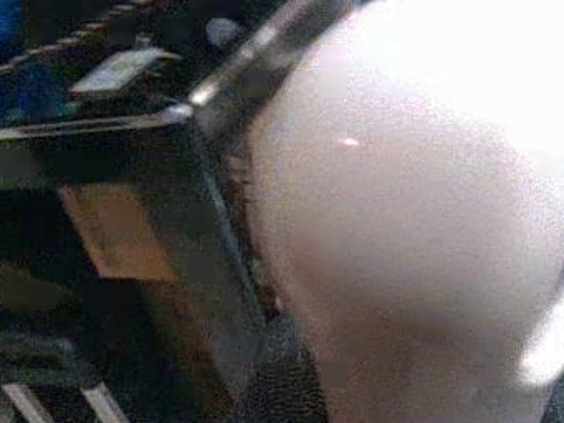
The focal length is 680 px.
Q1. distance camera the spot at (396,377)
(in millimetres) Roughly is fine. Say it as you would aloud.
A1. Fifty-four millimetres.

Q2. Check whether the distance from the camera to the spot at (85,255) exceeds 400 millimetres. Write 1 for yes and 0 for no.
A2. 1

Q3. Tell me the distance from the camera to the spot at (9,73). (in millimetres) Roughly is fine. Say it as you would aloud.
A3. Eight hundred twenty-seven millimetres.

